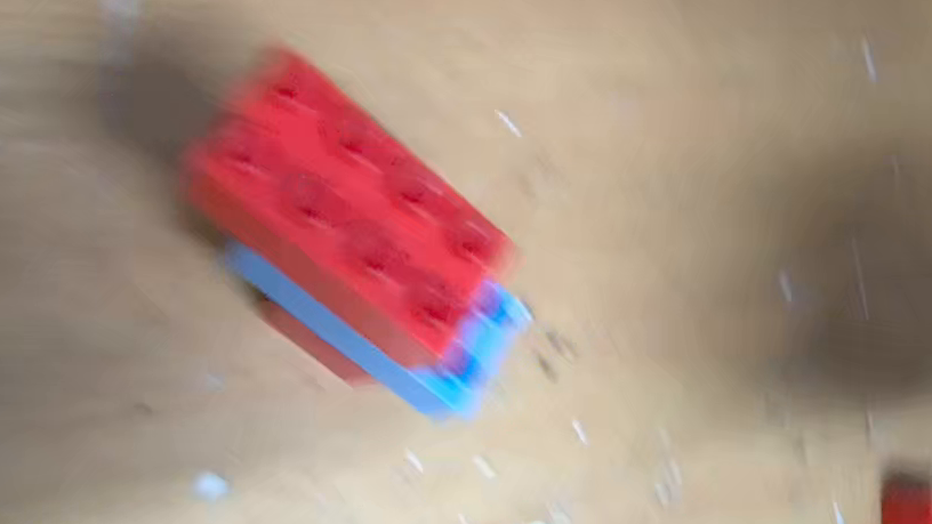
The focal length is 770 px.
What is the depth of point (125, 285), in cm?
19.3
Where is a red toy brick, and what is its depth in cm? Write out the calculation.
Pixel: (303, 179)
Opposite edges: (225, 114), (469, 309)
Span in the image = sqrt((469 - 225)^2 + (309 - 114)^2) = 312 px
Physical span ≈ 6.1 cm
Distance = focal length * physical span / span in the image = 770 * 6.1 / 312 = 15.1 cm
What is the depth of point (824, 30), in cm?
31.5
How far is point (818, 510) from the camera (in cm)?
28.1
